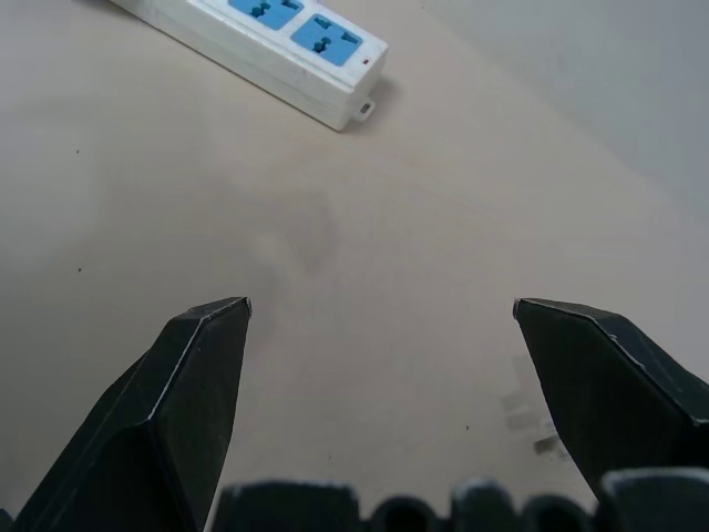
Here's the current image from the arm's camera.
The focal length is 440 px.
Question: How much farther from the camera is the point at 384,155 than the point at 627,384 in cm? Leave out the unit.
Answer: 20.8

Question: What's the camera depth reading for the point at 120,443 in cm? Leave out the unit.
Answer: 5.7

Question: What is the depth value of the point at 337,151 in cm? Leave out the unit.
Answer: 26.4

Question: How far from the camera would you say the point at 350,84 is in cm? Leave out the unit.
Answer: 24.1

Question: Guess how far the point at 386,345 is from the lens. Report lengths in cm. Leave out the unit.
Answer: 21.7

